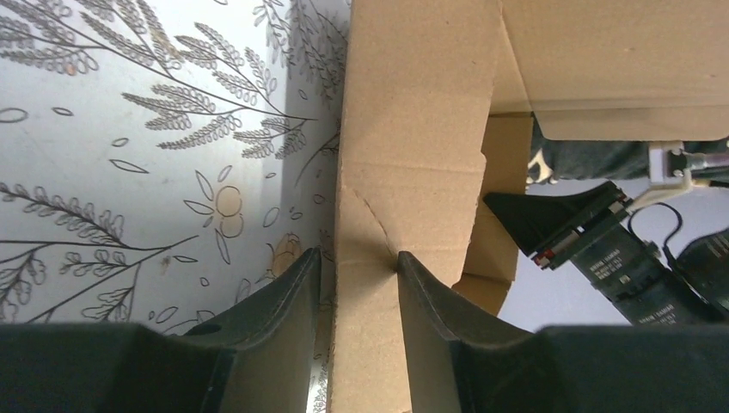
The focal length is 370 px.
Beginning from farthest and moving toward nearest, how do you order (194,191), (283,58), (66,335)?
(283,58) > (194,191) > (66,335)

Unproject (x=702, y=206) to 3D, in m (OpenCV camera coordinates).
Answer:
(0.621, -0.006, 0.675)

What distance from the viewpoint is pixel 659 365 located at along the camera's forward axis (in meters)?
0.032

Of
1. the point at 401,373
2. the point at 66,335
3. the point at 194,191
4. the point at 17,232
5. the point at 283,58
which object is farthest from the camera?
the point at 401,373

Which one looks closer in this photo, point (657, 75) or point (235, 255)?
point (235, 255)

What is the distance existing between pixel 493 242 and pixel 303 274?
1.081 ft

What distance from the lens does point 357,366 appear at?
0.156 meters

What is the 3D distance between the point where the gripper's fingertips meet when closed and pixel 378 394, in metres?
0.067

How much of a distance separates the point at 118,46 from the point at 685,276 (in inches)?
15.67

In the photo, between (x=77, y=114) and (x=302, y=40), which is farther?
(x=302, y=40)

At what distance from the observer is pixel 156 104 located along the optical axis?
3.72 inches

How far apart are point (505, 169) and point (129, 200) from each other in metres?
0.380

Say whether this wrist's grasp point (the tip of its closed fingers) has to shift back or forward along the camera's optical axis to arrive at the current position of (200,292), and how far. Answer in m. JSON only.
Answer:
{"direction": "back", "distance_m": 0.036}

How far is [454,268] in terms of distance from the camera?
16.5cm

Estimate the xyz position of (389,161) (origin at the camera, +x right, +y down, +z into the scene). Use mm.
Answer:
(9, -19, 143)

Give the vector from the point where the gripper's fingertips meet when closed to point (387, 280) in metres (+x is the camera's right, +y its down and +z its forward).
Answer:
(0.011, 0.010, 0.003)

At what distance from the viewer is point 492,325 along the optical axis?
0.247 feet

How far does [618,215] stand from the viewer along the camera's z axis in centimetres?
31.8

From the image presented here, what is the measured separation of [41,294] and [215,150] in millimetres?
55

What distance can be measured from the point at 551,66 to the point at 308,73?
0.216 metres

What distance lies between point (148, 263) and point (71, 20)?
58 millimetres

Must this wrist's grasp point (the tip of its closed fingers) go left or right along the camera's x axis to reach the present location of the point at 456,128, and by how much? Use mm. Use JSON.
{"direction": "right", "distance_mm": 39}

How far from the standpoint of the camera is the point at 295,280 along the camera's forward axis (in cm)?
10.7

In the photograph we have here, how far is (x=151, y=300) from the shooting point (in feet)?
0.325

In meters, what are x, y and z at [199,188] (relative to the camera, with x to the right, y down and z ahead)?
(-0.049, -0.006, 0.109)

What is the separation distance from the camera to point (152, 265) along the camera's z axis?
3.87 inches
